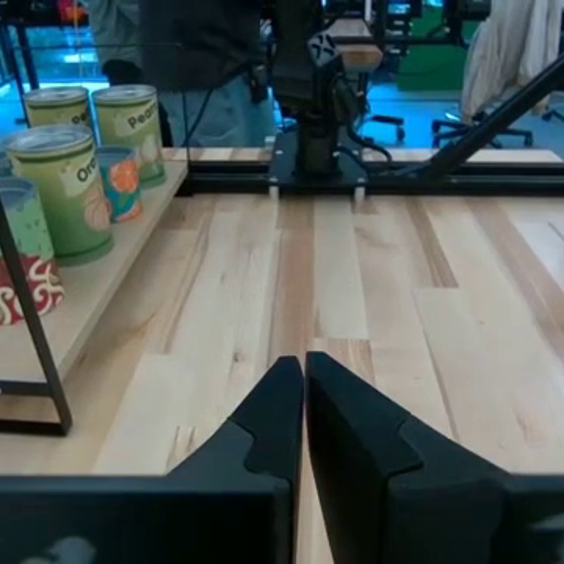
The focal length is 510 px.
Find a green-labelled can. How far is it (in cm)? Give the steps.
Position in the image: (57, 107)
Endpoints: (25, 106), (88, 106)
Size in the image = 88 - 25 = 63 px
True size ≈ 5.9 cm
Distance from the camera = focal length × true size / size in the image = 510 × 5.9 / 63 = 47.8 cm
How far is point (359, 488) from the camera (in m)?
0.068
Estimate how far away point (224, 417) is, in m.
0.338
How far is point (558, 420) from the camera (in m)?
0.328
